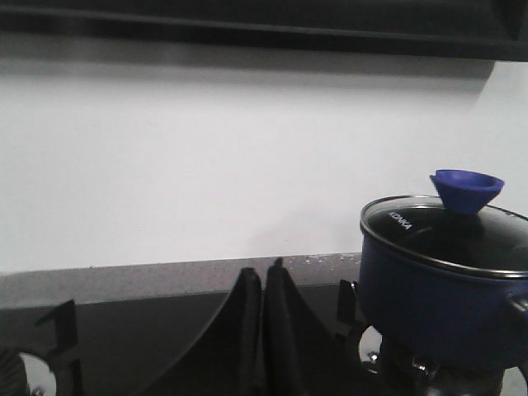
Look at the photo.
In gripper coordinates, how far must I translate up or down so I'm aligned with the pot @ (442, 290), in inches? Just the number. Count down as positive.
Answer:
4.3
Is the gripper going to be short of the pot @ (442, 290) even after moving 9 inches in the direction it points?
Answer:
no
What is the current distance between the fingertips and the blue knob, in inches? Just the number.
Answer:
10.6
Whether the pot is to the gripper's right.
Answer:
yes
